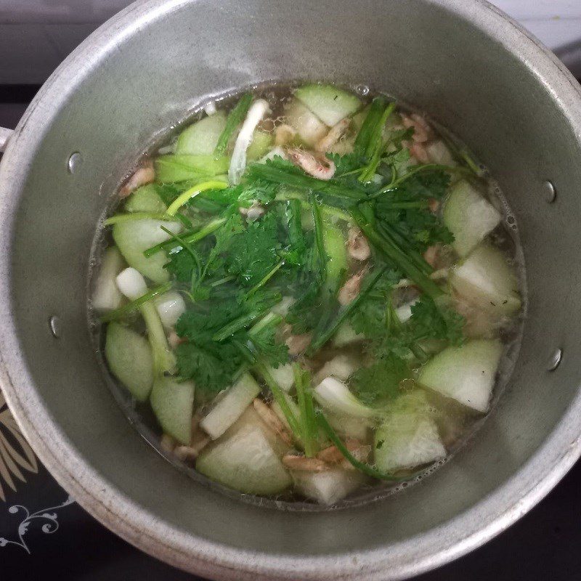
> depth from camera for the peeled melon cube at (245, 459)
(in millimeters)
Roughly 356 millimetres.
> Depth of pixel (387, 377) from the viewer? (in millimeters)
Roughly 362 millimetres.
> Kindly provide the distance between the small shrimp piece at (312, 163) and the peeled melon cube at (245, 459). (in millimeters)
Roughly 140 millimetres.
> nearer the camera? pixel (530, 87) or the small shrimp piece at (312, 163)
Pixel (530, 87).
